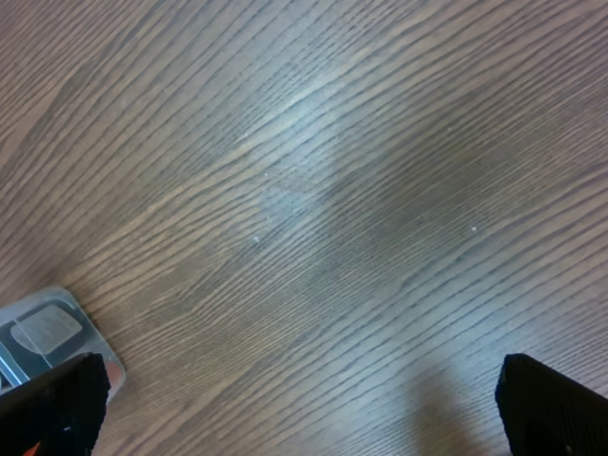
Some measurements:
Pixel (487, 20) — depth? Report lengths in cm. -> 28.1 cm
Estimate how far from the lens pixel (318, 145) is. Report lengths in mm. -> 313 mm
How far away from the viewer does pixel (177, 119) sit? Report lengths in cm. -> 32.2 cm
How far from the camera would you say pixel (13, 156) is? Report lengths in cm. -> 34.6 cm
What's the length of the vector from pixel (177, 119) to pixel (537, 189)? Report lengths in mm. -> 277 mm
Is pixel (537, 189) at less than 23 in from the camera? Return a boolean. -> true
